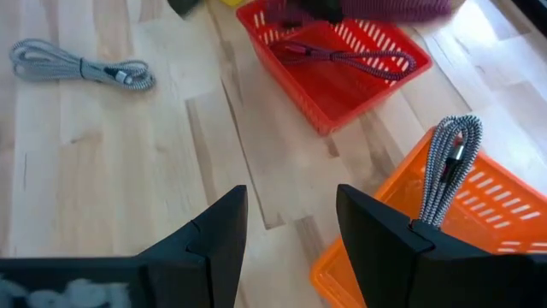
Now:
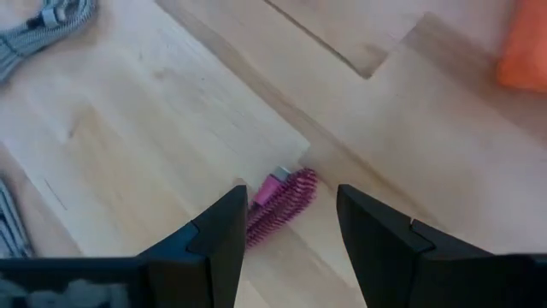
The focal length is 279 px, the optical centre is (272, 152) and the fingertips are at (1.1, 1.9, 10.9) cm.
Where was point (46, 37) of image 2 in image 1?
[109, 80]
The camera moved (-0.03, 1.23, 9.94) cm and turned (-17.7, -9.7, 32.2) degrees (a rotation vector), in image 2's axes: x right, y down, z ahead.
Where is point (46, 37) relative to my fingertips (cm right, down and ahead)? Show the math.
Same point in image 1: (109, 80)
Lens distortion: small
Corrected for the turn = (109, 80) rotated by (17.7, 9.7, -32.2) degrees = (120, 84)
Disparity in x = 120 - 46 = 74 px
Pixels from centre = 120 - 272 = -152 px
Depth = (focal length · move right - pixels from centre · move ahead) / disparity = (279 · (-0.03) - (-152) · 9.94) / 74 = (-8.37 - (-1510.88)) / 74 = 1502.51 / 74 = 20.3 cm
Right of the camera ≈ -16.6 cm
Down from the camera ≈ -8.5 cm
Offset = (right, down, depth) - fingertips = (-16.6, -8.5, 20.3) - (1.1, 1.9, 10.9) = (-17.7, -10.4, 9.4) cm
Is that point where the fingertips would close? no
